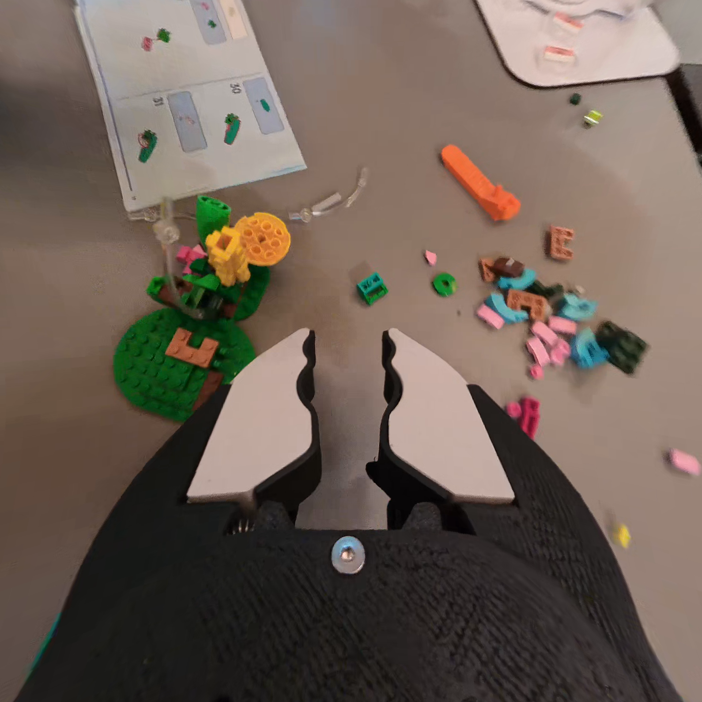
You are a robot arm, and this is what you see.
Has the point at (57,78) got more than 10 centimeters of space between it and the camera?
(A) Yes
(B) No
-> (A) Yes
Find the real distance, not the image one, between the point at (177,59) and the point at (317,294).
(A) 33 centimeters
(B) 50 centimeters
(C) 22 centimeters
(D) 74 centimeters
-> (C) 22 centimeters
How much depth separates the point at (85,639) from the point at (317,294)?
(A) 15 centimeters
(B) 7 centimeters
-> (A) 15 centimeters
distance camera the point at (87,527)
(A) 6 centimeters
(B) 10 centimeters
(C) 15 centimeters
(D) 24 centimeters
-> (C) 15 centimeters
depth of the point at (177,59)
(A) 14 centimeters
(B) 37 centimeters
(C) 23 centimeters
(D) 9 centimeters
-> (C) 23 centimeters
